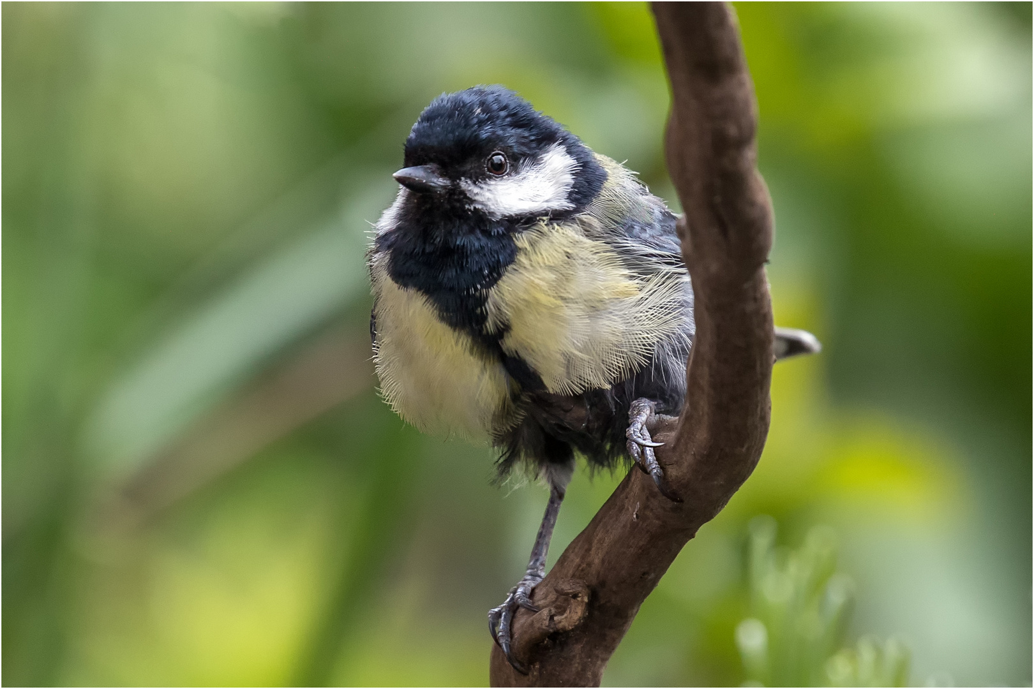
### Tell me the width of the great tit bird in the real world.
About 4.8 centimeters.

### Give me the depth of the great tit bird.
About 20.6 centimeters.

